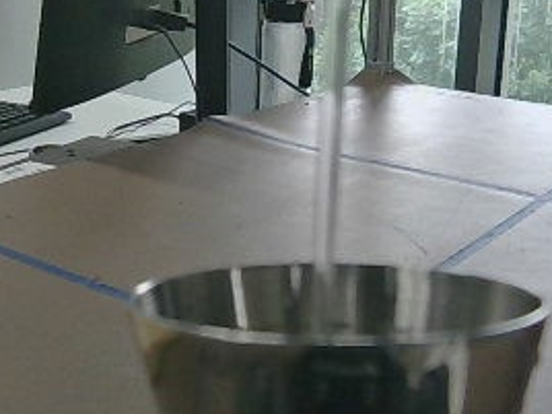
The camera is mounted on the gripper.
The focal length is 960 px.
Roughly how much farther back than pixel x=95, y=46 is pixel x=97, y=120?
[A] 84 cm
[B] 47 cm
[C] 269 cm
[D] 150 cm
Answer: B
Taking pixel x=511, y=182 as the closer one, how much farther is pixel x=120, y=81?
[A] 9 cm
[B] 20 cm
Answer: B
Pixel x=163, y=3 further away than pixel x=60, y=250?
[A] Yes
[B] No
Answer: A
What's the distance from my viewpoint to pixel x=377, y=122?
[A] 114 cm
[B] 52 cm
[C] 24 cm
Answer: A
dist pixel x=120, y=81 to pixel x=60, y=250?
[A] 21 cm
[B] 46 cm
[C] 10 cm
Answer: B
